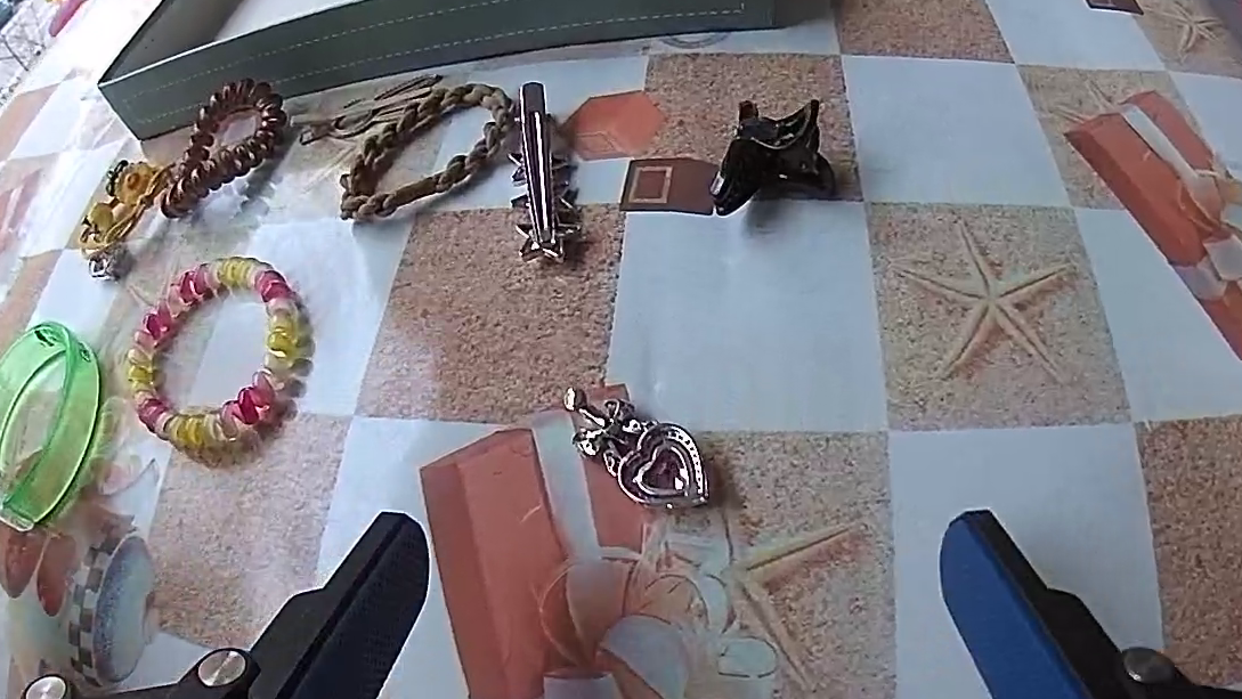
- the small silver charm at (658, 468) est. width: 15 millimetres
- the small silver charm at (658, 468) depth value: 146 millimetres
